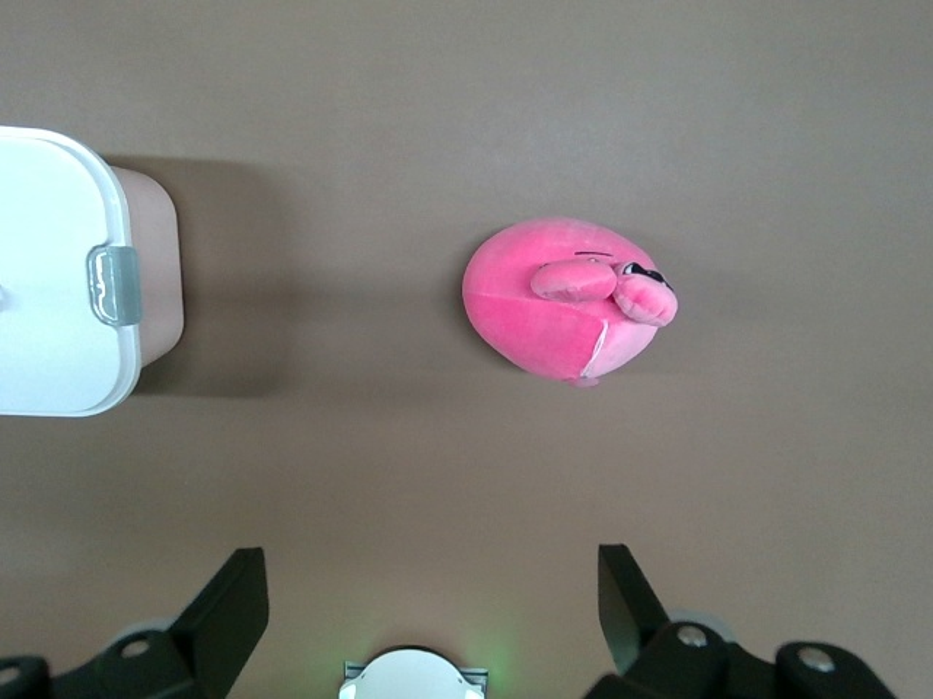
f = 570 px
How much should the hand move in the plane normal to the approach direction to point right at the lid? Answer: 31.0 cm to the left / 9.3 cm up
How far left/right must the TCP travel to sit in line with the toy? Answer: 8.5 cm to the right
How far does the arm still need to advance before the fingertips are even with the toy? Answer: 27.1 cm
How far should the fingers shift up or down, in the wrist frame, to be in line with the toy? Answer: 7.0 cm up
